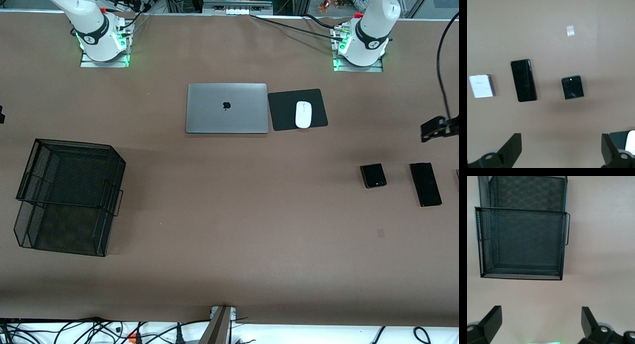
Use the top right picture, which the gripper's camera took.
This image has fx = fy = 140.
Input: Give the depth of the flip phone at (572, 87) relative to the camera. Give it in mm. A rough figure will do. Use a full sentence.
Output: From the viewpoint of this photo, the flip phone at (572, 87) is 507 mm away.
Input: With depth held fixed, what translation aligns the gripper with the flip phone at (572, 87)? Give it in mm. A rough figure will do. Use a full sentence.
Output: Lining up the fingers on the flip phone at (572, 87) means moving them 19 mm to the right and 23 mm up.
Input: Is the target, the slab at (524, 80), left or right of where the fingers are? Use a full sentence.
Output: To line up with the slab at (524, 80), the gripper must shift left.
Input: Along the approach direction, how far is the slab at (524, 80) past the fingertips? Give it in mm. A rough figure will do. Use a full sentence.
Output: Along where the gripper points, the separation between its tips and the slab at (524, 80) is 346 mm.
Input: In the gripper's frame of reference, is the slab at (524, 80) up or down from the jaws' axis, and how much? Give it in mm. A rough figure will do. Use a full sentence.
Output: The up/down offset of the slab at (524, 80) from the tool axis, in the gripper's frame, is 50 mm up.
